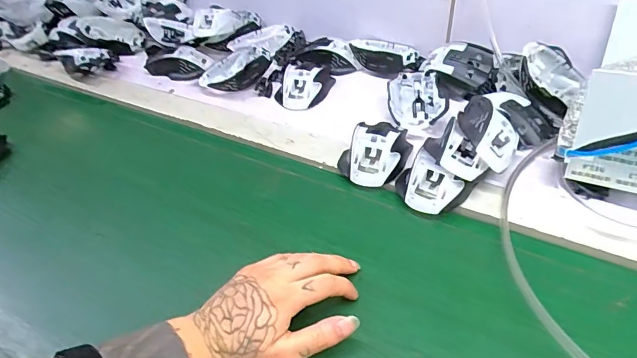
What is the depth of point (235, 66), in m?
0.672
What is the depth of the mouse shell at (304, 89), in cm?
65.1
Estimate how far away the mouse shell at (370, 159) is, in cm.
52.2
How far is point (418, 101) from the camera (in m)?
0.574
